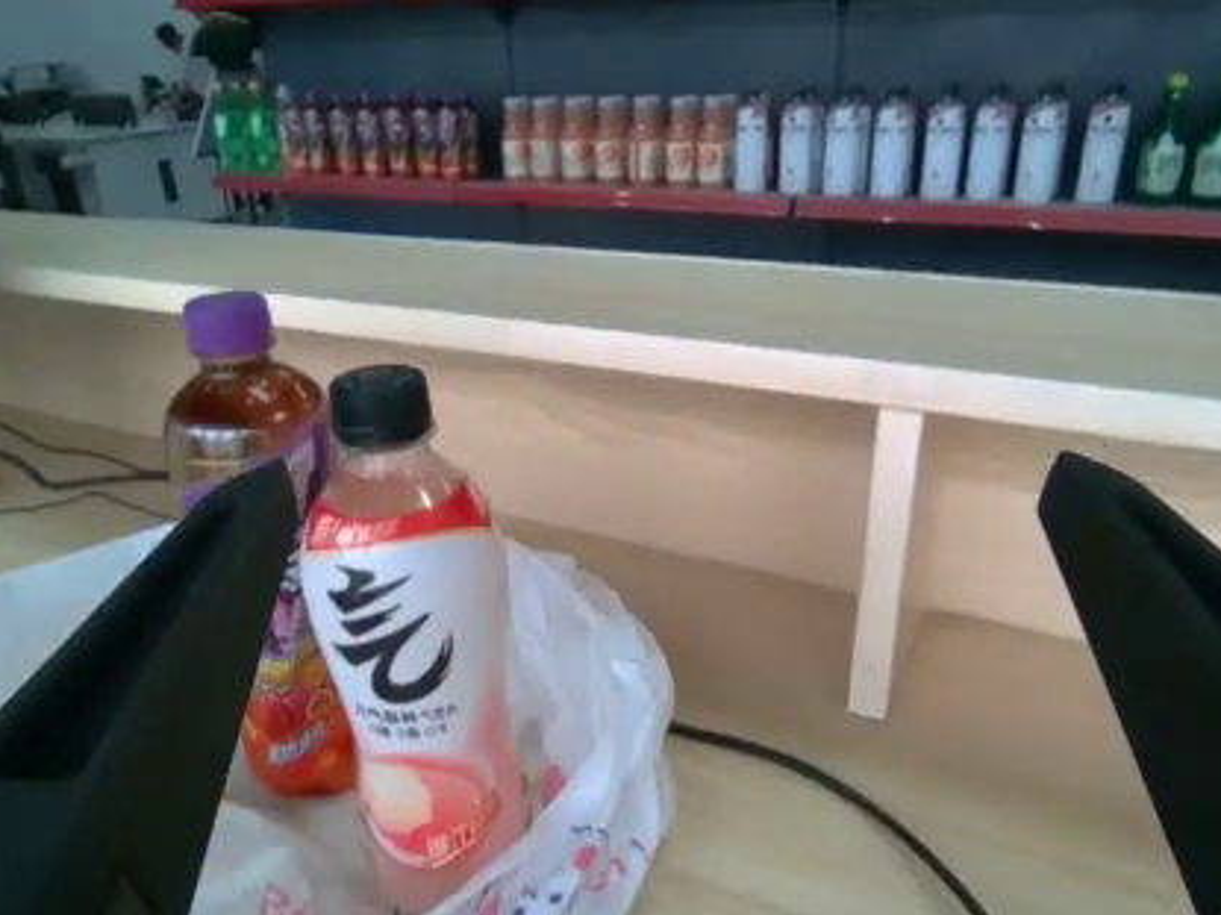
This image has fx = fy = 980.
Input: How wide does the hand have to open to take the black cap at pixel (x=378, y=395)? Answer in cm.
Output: 2.9 centimeters.
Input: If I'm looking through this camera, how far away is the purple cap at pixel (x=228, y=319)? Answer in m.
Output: 0.351 meters.
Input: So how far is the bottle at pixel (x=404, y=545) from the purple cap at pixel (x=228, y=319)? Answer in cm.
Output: 12.5 centimeters.
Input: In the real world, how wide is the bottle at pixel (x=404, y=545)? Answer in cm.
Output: 5.8 centimeters.
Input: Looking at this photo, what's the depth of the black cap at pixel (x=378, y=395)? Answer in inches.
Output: 11.3 inches.
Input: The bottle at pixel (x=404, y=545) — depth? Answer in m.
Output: 0.292 meters.
